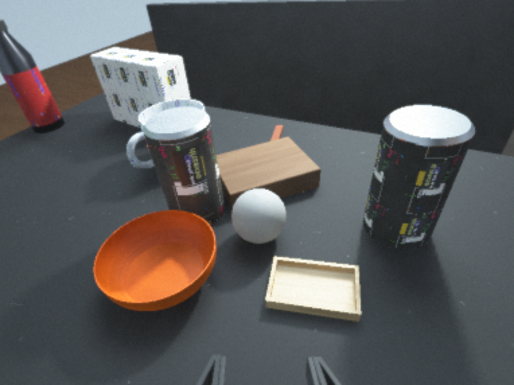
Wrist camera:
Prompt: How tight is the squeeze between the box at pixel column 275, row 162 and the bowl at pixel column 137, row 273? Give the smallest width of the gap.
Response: 53mm.

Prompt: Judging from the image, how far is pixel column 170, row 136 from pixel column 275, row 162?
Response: 160mm.

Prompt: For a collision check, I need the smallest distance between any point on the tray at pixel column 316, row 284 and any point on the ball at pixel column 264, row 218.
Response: 18mm.

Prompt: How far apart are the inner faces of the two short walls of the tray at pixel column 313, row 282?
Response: 71mm.

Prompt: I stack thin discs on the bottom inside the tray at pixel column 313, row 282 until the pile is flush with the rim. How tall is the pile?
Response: 8mm.

